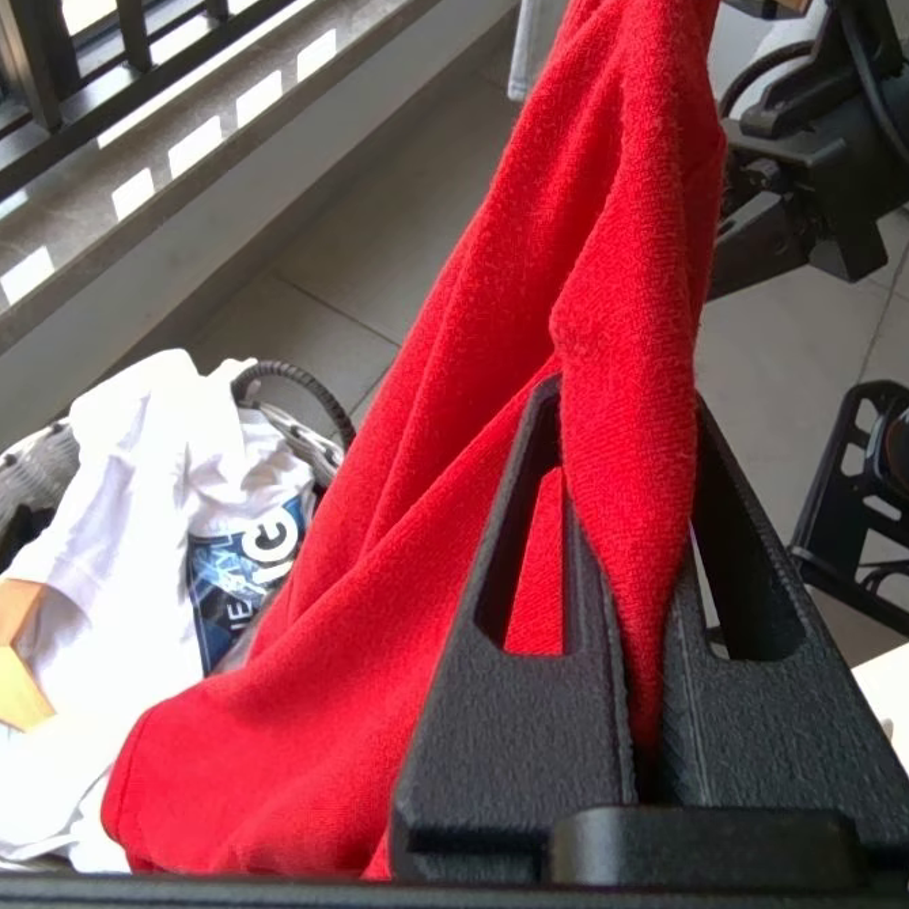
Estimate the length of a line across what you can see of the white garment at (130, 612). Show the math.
Real size ≈ 15.8 cm
Endpoints: (16, 558), (205, 649)
Size in the image = √((205 - 16)² + (649 - 558)²) = 210 px
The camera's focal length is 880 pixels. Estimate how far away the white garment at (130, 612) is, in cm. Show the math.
Distance = focal length · real size / size in the image = 880 · 15.8 / 210 = 66.2 cm
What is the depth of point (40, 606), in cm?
64.5
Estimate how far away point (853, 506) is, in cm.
67.3
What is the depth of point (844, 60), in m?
0.323
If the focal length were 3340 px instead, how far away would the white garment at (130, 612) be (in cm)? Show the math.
Distance = focal length · real size / size in the image = 3340 · 15.8 / 210 = 251.3 cm
